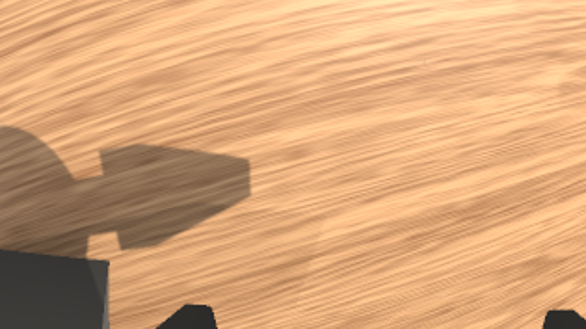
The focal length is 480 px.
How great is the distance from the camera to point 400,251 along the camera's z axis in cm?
21.1

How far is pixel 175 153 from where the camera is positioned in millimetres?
165

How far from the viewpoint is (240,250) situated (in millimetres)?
191

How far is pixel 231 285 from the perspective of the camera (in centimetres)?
19.9

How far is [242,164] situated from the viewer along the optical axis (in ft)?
0.568

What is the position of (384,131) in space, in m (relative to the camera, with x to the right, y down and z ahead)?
(0.034, -0.013, 0.178)

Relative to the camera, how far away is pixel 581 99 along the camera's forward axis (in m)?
0.190

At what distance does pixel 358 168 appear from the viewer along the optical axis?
0.184 meters

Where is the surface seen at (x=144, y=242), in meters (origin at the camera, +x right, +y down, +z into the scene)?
(-0.058, 0.029, 0.180)

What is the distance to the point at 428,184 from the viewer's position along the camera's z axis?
0.195 m

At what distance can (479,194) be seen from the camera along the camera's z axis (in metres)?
0.204

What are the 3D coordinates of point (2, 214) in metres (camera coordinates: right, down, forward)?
(-0.110, 0.016, 0.160)
